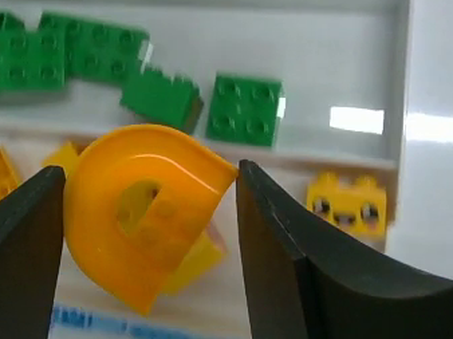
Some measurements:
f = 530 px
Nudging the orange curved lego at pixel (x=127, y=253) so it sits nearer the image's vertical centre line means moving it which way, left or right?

right

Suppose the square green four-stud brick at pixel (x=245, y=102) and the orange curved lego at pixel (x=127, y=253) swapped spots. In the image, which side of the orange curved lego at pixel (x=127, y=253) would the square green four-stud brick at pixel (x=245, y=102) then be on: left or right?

left

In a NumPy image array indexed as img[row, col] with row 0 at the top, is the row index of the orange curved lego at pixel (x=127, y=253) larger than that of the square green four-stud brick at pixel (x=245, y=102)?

yes

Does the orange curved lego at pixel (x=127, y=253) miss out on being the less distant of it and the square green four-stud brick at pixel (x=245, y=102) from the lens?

no

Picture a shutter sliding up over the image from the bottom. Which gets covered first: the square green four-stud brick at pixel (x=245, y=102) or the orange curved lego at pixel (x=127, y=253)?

the orange curved lego

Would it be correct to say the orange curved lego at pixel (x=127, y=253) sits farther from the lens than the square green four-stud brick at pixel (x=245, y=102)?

no

